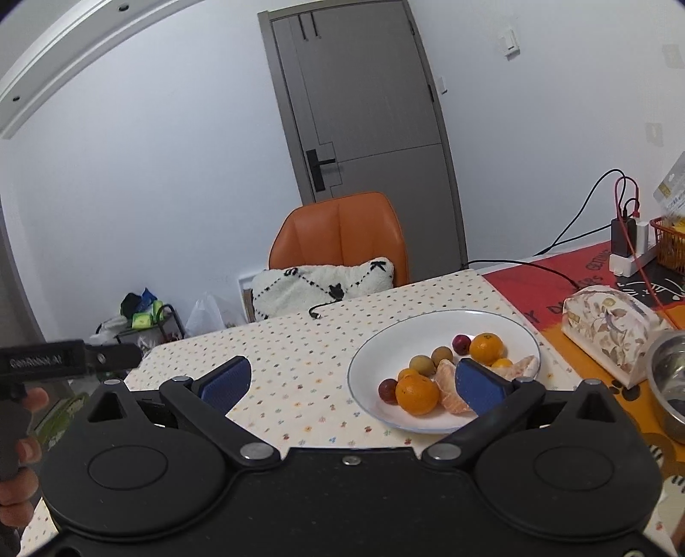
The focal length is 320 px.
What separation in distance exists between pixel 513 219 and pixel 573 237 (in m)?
0.40

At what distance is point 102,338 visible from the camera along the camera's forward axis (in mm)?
1639

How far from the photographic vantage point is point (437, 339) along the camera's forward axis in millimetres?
403

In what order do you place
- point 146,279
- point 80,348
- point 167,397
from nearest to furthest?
1. point 167,397
2. point 80,348
3. point 146,279

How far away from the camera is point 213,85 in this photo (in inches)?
58.57

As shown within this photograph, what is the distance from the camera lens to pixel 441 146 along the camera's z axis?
1715 mm

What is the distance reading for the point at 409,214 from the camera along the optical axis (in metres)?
1.83

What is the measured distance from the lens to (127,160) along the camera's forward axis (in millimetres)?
1559

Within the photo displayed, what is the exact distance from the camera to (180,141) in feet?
5.17

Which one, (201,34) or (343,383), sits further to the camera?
(201,34)

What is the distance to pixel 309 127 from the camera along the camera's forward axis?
5.330 feet

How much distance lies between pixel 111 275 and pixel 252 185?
1.23 m

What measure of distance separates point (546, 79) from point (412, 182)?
1092 mm

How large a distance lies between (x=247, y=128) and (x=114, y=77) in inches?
45.16

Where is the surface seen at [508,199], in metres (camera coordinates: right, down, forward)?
(0.683, -0.362, 1.241)

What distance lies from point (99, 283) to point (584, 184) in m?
2.76

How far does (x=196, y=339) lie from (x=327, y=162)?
135.2 cm

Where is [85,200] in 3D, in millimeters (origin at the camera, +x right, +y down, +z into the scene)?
(-1855, -570, 1590)

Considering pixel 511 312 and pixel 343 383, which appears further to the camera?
pixel 511 312

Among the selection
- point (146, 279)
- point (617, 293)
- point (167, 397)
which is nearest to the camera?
point (167, 397)

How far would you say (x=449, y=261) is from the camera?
6.408ft

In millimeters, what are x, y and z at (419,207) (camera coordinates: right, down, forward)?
(397, -443, 1825)

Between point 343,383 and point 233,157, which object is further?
point 233,157
